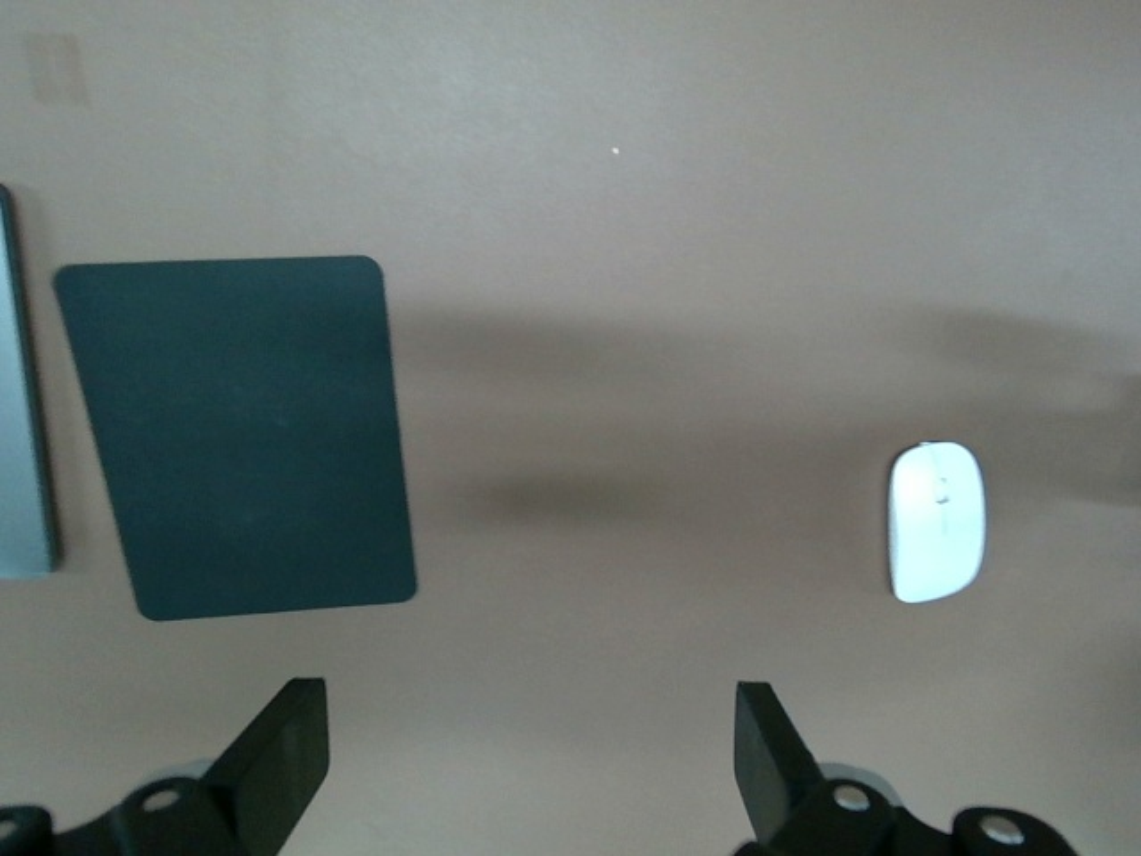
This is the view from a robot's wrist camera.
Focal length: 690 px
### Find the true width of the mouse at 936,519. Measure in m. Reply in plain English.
The mouse at 936,519 is approximately 0.066 m in width.

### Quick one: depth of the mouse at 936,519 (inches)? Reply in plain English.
The mouse at 936,519 sits 16.8 in from the camera.

